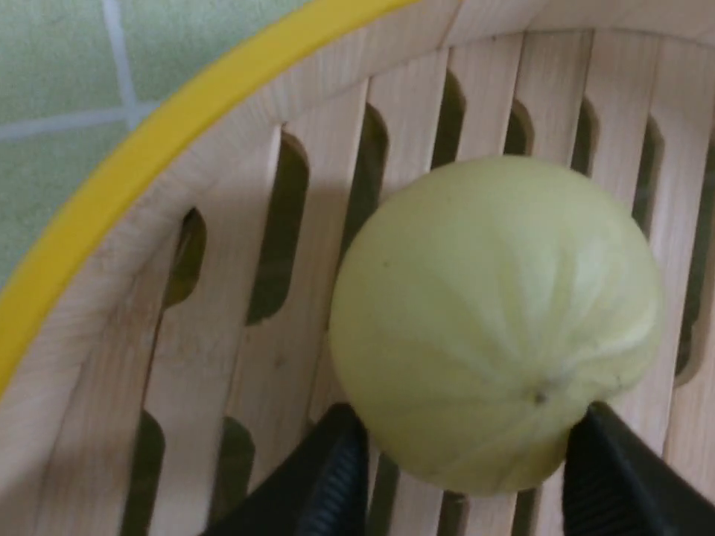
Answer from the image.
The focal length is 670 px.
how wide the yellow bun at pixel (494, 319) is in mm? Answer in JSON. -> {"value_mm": 55}
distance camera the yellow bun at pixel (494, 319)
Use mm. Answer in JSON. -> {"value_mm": 99}
